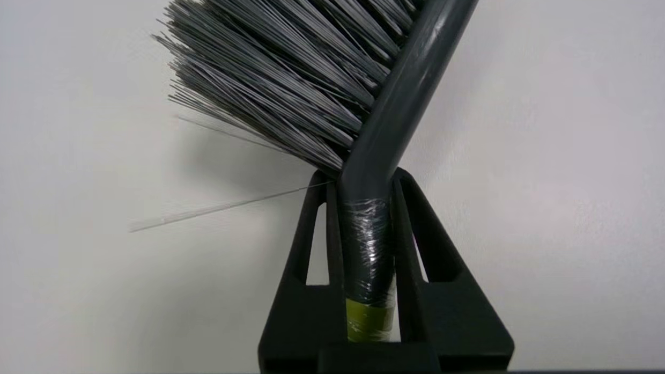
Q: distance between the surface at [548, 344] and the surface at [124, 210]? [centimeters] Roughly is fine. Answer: Estimated: 20 cm.
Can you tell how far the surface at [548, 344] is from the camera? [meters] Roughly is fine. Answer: The camera is 0.13 m from the surface at [548, 344].
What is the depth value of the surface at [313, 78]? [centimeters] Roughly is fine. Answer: Somewhere near 11 cm.
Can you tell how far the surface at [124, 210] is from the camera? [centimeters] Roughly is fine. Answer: About 18 cm from the camera.
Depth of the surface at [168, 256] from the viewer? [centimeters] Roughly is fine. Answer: The surface at [168, 256] sits about 17 cm away.
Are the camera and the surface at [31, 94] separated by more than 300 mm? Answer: No
